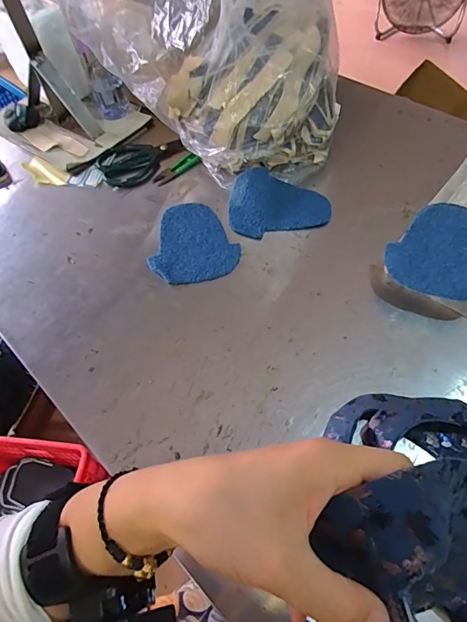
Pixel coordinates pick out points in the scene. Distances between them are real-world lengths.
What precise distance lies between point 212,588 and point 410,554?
25.6 cm

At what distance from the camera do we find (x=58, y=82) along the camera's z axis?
76.7cm

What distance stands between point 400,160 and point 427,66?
1.492 meters

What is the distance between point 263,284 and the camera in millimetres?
565

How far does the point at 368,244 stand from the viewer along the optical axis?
0.594 meters

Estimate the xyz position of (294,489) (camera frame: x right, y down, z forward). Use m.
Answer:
(0.026, 0.077, 0.178)

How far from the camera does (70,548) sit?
8.26 inches

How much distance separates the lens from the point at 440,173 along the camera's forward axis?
26.57 inches

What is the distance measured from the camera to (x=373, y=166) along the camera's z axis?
0.704 metres

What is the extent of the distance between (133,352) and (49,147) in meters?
0.509

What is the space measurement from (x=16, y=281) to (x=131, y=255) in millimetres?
171

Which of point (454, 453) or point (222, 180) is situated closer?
point (454, 453)

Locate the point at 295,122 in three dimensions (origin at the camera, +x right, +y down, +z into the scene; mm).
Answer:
(97, -293, 647)

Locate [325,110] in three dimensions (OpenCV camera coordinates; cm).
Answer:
(15.0, -32.5, 67.6)

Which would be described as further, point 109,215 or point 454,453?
point 109,215

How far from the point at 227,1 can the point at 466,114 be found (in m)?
1.733

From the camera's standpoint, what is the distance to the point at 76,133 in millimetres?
825

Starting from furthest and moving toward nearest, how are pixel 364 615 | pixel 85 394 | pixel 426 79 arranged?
pixel 426 79
pixel 85 394
pixel 364 615

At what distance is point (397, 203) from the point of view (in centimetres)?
64.2

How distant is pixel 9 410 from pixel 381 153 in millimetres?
1193

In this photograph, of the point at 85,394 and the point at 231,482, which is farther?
the point at 85,394

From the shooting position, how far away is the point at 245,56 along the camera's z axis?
61.9cm

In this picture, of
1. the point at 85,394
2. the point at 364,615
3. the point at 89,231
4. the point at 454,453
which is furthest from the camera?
the point at 89,231
